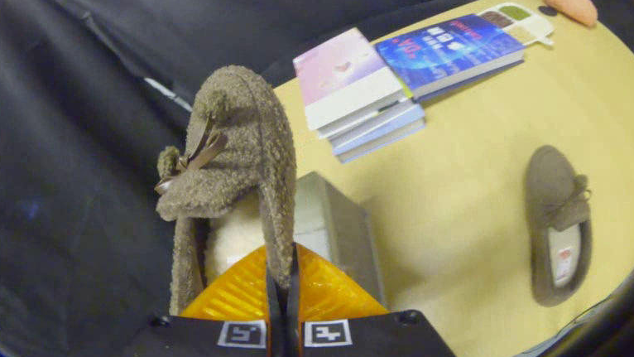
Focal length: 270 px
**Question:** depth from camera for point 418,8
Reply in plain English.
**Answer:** The camera depth at point 418,8 is 25.6 inches.

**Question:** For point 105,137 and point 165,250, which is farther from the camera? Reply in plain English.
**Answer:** Between point 105,137 and point 165,250, the more distant from the lens is point 165,250.

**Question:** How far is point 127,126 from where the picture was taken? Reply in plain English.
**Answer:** Point 127,126 sits 24.8 inches from the camera.

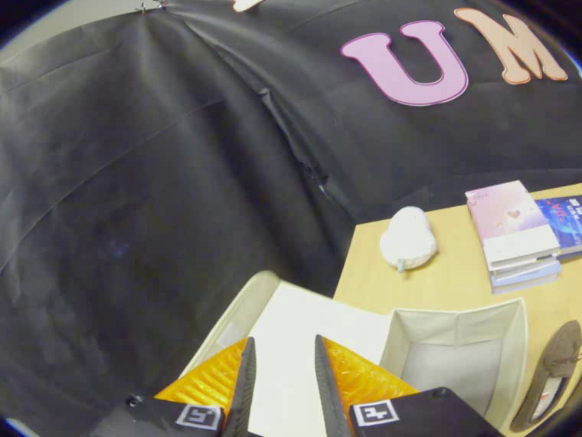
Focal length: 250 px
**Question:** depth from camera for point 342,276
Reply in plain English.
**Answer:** The camera depth at point 342,276 is 27.6 inches.

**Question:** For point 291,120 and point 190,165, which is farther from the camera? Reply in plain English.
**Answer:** Between point 291,120 and point 190,165, the more distant from the lens is point 291,120.

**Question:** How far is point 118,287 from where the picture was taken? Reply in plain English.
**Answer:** Point 118,287 sits 14.8 inches from the camera.

